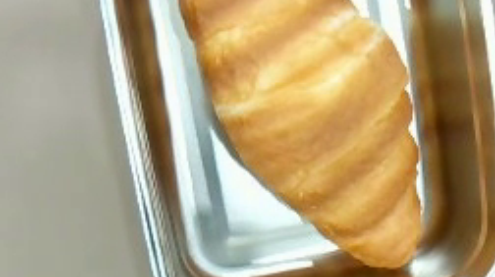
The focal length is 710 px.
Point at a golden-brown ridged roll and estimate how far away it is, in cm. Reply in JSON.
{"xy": [305, 79], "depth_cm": 24.9}
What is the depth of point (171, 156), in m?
0.28
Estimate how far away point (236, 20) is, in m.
0.25
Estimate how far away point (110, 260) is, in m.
0.29
